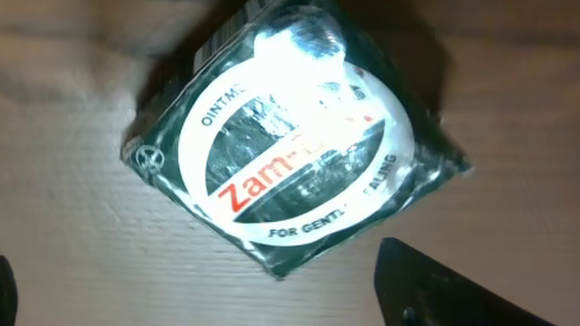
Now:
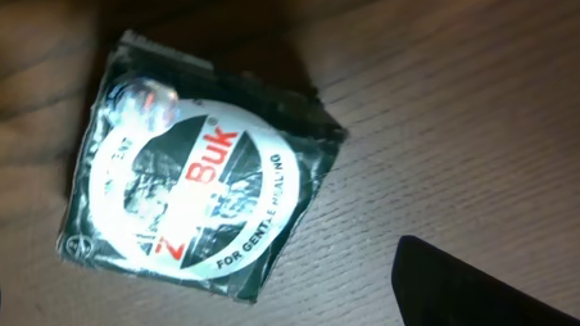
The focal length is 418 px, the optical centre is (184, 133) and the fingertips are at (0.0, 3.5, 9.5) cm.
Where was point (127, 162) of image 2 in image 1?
[244, 98]
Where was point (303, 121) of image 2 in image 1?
[443, 137]
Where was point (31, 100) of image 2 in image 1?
out of view
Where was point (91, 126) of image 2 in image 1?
[231, 44]
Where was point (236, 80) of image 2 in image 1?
[394, 65]
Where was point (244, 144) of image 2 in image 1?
[372, 131]
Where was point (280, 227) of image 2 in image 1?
[347, 224]
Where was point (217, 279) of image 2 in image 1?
[261, 245]
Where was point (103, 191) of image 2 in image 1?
[203, 115]
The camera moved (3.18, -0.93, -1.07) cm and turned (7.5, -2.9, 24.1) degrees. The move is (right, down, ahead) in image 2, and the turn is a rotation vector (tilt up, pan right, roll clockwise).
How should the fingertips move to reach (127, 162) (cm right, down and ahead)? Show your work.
Match in image 1: (244, 98)
Lens distortion: small
Corrected for the turn = (244, 98) rotated by (-7.5, 2.9, -24.1) degrees = (256, 125)
Disparity in x = 256 - 127 = 129 px
Pixels from centre = 256 - 184 = 72 px
Depth = (focal length * move right - pixels from centre * move ahead) / disparity = (418 * 3.18 - 72 * (-1.07)) / 129 = (1329.24 - (-77.04)) / 129 = 1406.28 / 129 = 10.9 cm
Right of the camera = (x - centre x) * depth / focal length = (127 - 184) * 10.9 / 418 = -1.5 cm
Down from the camera = (y - centre y) * depth / focal length = (162 - 133) * 10.9 / 418 = 0.8 cm
Offset = (right, down, depth) - fingertips = (-1.5, 0.8, 10.9) - (0.0, 3.5, 9.5) = (-1.5, -2.7, 1.4) cm
Between the fingers? no
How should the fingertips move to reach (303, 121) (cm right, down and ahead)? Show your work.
Match in image 1: (443, 137)
Lens distortion: small
Corrected for the turn = (443, 137) rotated by (-7.5, 2.9, -24.1) degrees = (460, 78)
Disparity in x = 460 - 303 = 157 px
Pixels from centre = 460 - 184 = 276 px
Depth = (focal length * move right - pixels from centre * move ahead) / disparity = (418 * 3.18 - 276 * (-1.07)) / 157 = (1329.24 - (-295.32)) / 157 = 1624.56 / 157 = 10.3 cm
Right of the camera = (x - centre x) * depth / focal length = (303 - 184) * 10.3 / 418 = 2.9 cm
Down from the camera = (y - centre y) * depth / focal length = (121 - 133) * 10.3 / 418 = -0.3 cm
Offset = (right, down, depth) - fingertips = (2.9, -0.3, 10.3) - (0.0, 3.5, 9.5) = (2.9, -3.8, 0.8) cm
Between the fingers? no
